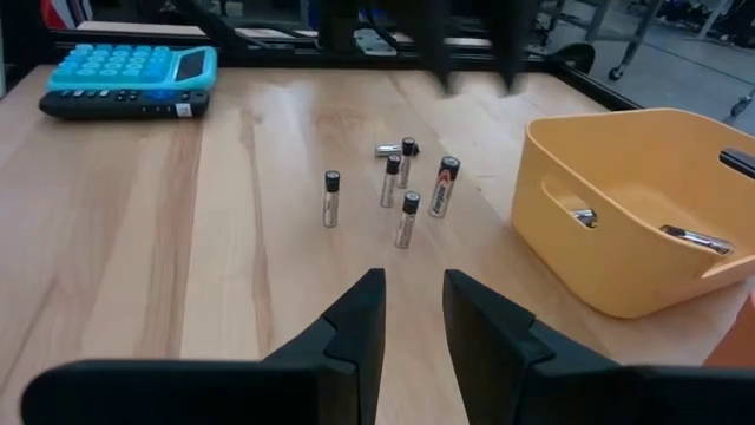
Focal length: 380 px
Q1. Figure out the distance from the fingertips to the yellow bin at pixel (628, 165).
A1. 332 mm

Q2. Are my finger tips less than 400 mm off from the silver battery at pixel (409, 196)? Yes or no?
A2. yes

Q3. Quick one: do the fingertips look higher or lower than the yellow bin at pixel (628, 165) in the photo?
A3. lower

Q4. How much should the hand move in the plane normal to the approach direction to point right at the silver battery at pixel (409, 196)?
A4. right by 9 mm, down by 20 mm

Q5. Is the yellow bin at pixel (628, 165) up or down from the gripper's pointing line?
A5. down

